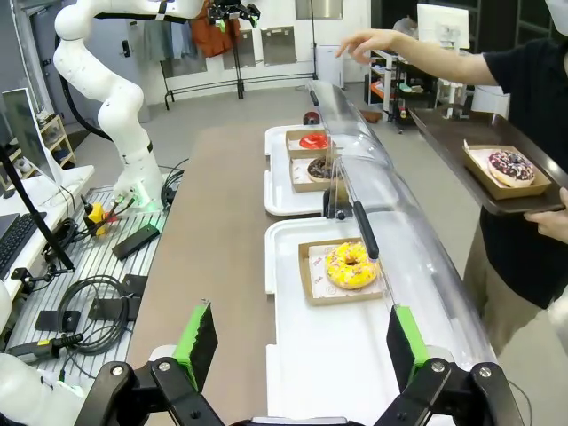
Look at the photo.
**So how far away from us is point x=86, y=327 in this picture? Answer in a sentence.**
Point x=86, y=327 is at a depth of 66cm.

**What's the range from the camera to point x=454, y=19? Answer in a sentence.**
The photo places point x=454, y=19 at a depth of 205cm.

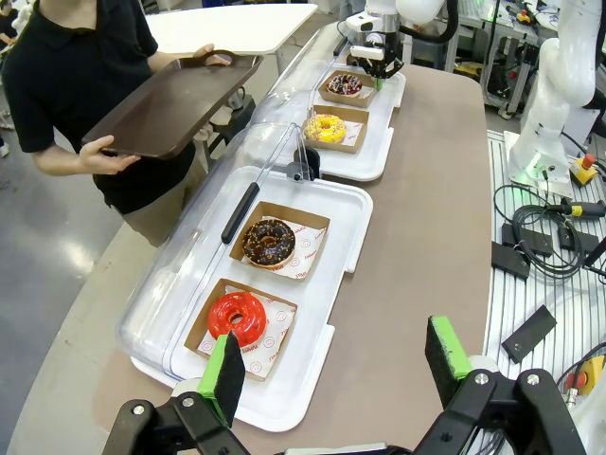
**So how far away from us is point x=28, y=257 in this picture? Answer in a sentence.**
Point x=28, y=257 is at a depth of 173cm.

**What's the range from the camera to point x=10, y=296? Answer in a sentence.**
The photo places point x=10, y=296 at a depth of 157cm.

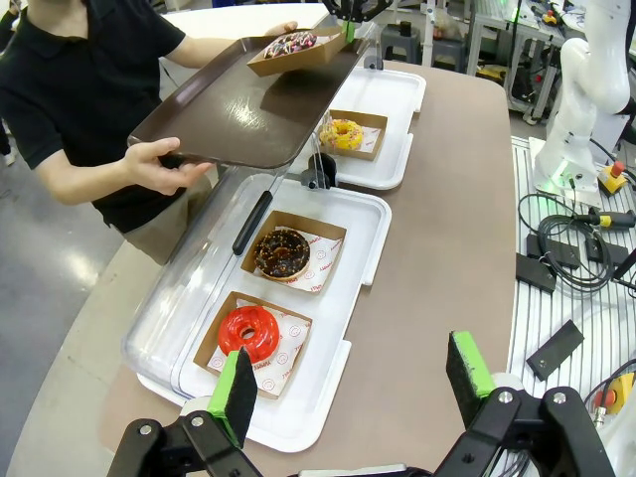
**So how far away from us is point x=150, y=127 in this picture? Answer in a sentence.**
Point x=150, y=127 is at a depth of 52cm.

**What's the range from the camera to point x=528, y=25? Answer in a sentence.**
The photo places point x=528, y=25 at a depth of 165cm.

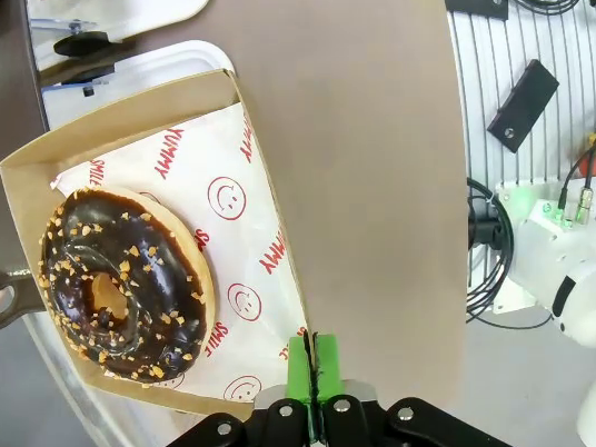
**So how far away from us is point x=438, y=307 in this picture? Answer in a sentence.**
Point x=438, y=307 is at a depth of 52cm.

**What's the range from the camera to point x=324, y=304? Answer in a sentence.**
The photo places point x=324, y=304 at a depth of 52cm.

